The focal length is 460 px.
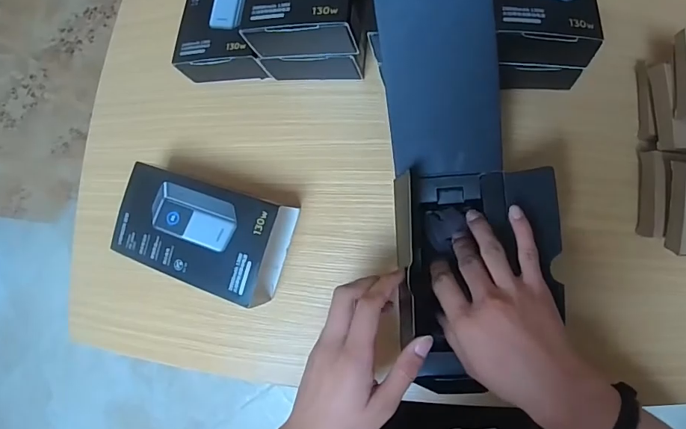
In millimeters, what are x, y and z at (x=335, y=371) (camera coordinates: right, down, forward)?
(-6, 116, 329)

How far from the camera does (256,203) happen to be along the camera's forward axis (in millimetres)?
431

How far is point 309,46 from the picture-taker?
0.427 meters

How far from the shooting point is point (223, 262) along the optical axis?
16.83 inches

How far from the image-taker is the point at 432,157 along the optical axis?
0.396 m

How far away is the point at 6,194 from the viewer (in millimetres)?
1127

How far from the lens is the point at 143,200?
0.456m

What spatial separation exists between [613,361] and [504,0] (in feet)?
1.192

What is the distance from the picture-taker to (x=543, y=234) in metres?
0.364

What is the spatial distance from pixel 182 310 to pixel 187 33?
12.35 inches

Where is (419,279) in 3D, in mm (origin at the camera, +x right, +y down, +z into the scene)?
(66, 56, 391)

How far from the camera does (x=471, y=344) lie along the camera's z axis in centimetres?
33.3

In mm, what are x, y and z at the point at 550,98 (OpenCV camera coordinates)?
(228, -131, 462)

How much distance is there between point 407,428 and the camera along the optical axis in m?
0.475
